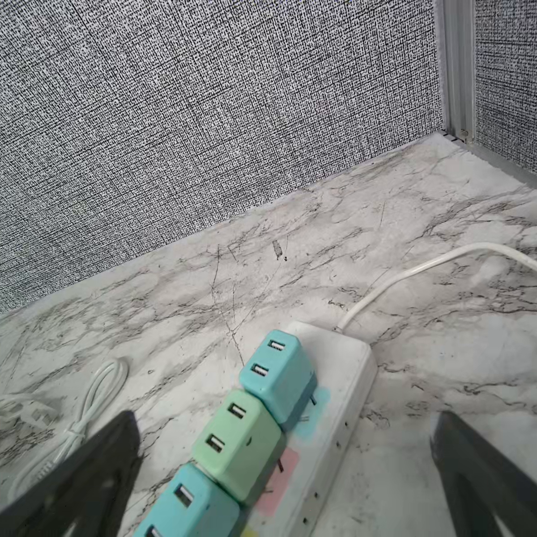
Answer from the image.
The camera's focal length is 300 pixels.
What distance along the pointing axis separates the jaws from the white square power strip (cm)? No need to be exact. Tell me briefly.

That'd be 3 centimeters.

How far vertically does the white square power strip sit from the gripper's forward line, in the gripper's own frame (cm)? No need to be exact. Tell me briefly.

10 centimeters down in the tool frame.

